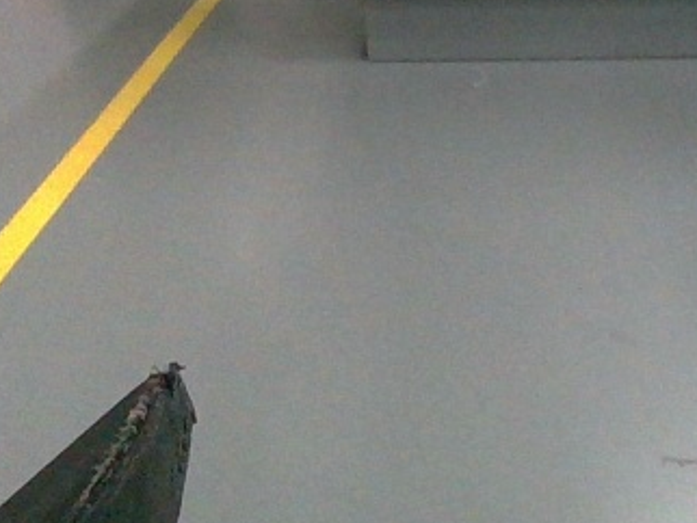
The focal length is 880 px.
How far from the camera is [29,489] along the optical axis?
8.5 cm

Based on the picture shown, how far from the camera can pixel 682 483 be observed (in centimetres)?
80.6

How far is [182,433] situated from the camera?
10.4 centimetres

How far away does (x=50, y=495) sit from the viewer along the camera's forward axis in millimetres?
83
